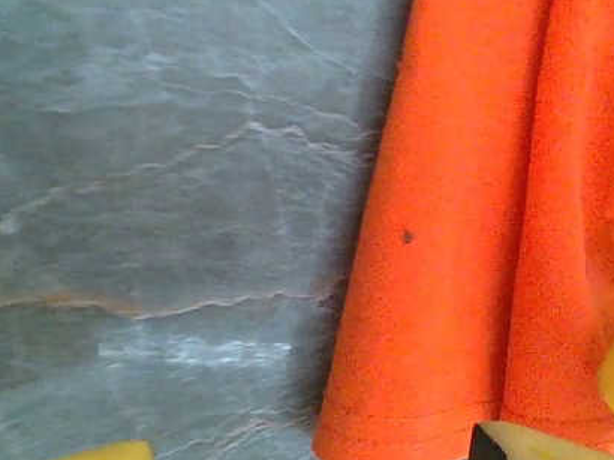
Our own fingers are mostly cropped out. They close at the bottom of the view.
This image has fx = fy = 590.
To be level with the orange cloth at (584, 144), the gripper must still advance 8.2 cm.
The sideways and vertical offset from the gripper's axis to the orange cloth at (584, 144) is 7.2 cm right and 2.6 cm up.
